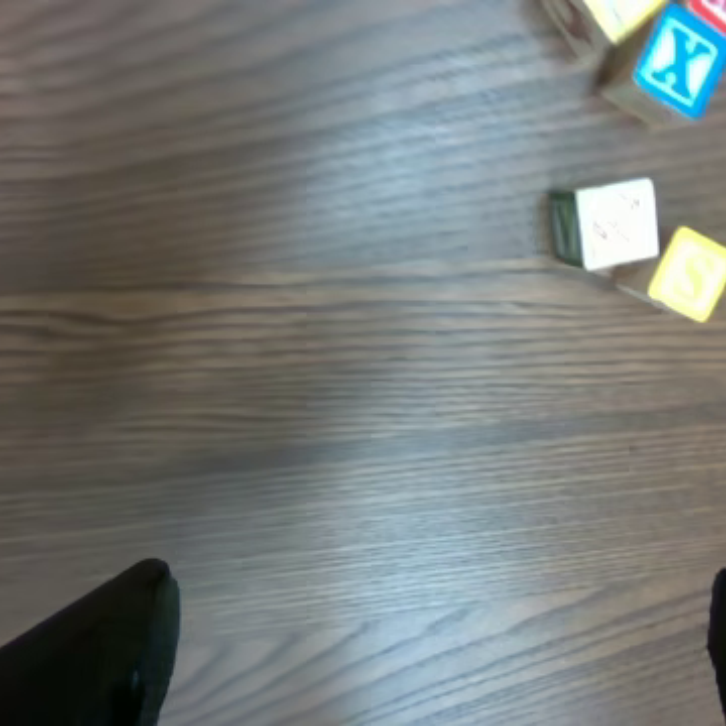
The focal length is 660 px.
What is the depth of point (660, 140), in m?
0.27
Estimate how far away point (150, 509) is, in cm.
27.0
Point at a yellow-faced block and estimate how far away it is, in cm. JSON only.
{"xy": [698, 265], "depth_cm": 25.7}
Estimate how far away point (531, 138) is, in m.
0.26
